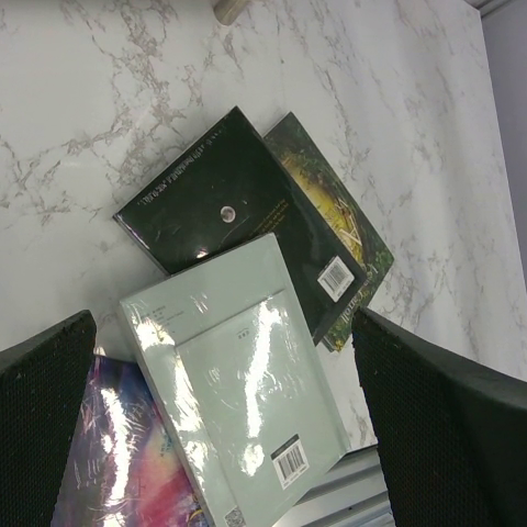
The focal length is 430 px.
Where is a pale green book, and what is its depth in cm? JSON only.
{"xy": [217, 334], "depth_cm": 33.3}
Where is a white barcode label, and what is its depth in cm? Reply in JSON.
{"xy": [335, 279], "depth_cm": 42.4}
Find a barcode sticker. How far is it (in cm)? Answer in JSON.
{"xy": [289, 458], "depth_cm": 35.6}
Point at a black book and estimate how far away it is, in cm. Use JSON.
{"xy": [225, 194], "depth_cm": 37.6}
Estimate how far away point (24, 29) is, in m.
0.335
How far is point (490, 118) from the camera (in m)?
0.759
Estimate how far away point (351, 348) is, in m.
0.476
